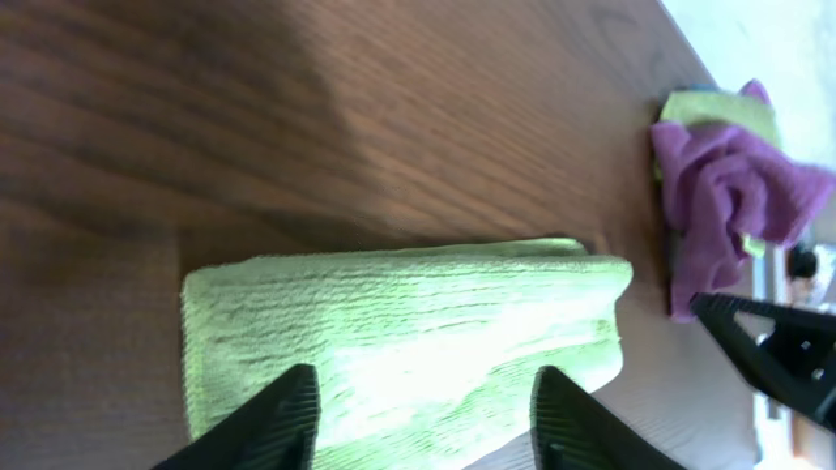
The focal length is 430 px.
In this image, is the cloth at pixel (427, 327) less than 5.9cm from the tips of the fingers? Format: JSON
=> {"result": false}
